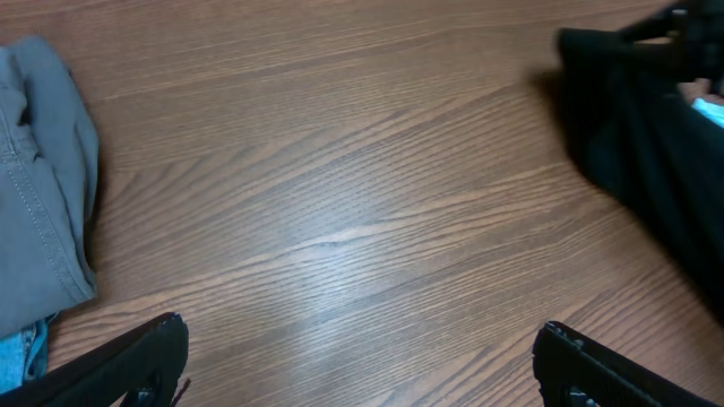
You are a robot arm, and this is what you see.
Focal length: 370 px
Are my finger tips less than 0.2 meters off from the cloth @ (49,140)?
No
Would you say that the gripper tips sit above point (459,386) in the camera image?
Yes
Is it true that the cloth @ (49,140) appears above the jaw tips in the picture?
Yes
